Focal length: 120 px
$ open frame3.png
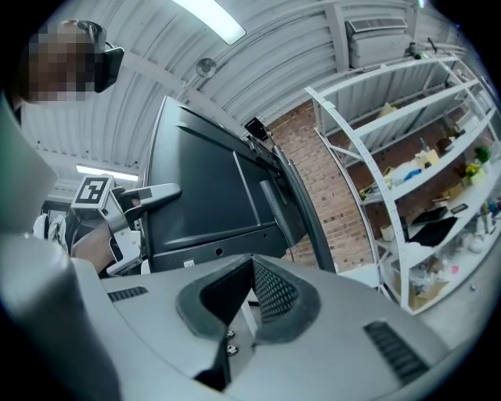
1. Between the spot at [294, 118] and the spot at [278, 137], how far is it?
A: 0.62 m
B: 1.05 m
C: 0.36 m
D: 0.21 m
C
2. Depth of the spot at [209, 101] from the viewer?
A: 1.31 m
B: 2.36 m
A
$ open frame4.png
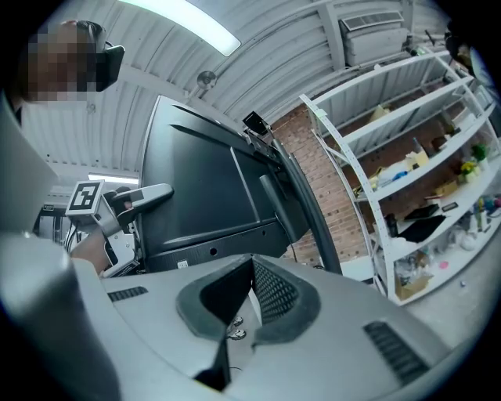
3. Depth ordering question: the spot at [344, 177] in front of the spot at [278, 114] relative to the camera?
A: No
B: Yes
B
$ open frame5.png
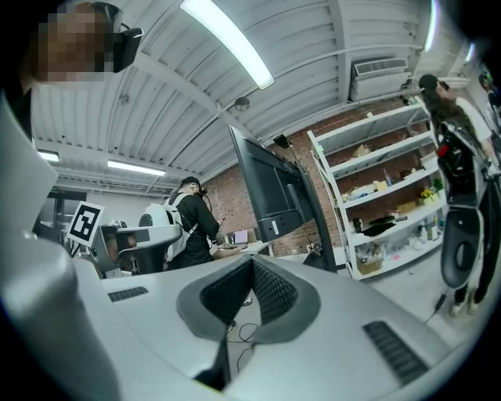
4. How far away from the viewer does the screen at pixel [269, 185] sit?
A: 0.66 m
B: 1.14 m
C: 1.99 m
A
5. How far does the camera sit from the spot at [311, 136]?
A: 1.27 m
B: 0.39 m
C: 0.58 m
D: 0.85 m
A
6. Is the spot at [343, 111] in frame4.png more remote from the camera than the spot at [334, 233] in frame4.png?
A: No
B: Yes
A
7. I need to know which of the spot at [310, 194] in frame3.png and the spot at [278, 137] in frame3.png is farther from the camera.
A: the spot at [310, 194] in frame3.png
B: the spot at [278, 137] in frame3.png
B
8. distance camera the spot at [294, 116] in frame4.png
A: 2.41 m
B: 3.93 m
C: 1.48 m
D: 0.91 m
C
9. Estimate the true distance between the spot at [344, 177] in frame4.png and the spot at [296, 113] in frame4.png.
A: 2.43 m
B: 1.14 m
B
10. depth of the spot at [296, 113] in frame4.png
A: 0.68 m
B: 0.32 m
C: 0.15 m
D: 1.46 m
D
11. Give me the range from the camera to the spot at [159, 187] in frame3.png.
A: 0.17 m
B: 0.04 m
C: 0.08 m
A
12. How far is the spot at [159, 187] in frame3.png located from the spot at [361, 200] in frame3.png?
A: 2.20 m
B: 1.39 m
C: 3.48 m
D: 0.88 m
B
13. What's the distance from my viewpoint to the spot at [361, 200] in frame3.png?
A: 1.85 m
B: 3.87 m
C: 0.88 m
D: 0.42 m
C
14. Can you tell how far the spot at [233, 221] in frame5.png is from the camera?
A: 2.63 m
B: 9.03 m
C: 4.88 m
A
